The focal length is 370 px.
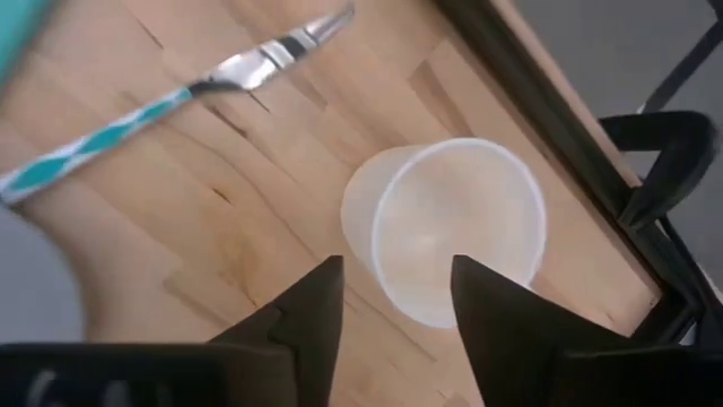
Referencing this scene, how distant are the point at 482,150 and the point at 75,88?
8.47 inches

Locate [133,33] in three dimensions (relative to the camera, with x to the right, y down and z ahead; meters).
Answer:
(-0.126, -0.094, 0.200)

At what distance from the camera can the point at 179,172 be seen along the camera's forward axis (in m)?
0.212

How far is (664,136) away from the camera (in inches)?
10.95

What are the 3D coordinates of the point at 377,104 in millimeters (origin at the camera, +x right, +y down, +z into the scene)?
(10, -65, 239)

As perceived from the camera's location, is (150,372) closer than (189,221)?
Yes

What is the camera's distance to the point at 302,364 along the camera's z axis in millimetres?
61

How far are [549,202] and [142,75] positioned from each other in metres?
0.287

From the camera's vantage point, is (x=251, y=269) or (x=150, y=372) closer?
(x=150, y=372)

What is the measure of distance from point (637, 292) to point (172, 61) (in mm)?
394

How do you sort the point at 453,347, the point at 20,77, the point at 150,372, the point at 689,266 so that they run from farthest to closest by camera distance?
the point at 689,266, the point at 453,347, the point at 20,77, the point at 150,372

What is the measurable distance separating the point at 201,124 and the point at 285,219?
74 mm

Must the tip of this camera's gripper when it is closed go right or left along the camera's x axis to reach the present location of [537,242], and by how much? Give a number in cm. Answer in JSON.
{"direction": "right", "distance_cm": 7.5}

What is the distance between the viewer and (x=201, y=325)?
223mm

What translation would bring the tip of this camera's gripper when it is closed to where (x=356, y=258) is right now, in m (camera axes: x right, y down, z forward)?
(-0.014, 0.017, 0.136)

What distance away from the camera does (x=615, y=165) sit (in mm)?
275

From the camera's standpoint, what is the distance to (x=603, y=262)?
11.81 inches

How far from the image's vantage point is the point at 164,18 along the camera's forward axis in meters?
0.203

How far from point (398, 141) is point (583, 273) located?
191 millimetres

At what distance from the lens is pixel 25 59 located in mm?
188

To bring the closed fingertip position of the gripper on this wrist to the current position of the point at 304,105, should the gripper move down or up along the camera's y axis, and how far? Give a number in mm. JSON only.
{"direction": "up", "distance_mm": 80}

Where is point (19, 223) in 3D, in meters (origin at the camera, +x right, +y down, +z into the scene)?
(-0.164, 0.009, 0.174)

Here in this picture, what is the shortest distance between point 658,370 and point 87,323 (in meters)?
0.257

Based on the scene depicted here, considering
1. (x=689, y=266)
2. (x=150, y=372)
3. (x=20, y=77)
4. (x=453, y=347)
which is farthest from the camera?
(x=689, y=266)

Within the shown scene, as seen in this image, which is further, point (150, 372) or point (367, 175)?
point (367, 175)

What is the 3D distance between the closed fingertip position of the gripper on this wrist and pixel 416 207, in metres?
0.145

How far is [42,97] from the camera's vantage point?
19.2 centimetres
